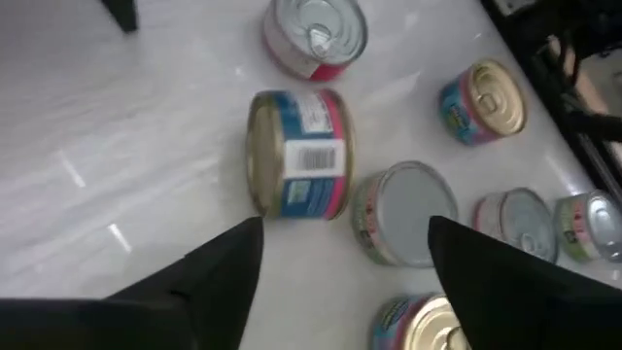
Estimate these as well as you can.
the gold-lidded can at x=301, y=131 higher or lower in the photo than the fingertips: higher
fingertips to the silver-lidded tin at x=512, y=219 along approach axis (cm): 18
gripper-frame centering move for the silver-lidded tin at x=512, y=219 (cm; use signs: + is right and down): [18, 9]
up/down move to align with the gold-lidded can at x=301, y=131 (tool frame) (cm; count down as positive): -2
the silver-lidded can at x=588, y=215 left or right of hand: right
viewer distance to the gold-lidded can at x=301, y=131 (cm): 16
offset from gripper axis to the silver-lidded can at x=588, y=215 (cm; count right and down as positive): [31, 11]
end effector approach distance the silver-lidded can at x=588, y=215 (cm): 23
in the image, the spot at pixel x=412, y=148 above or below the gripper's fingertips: above
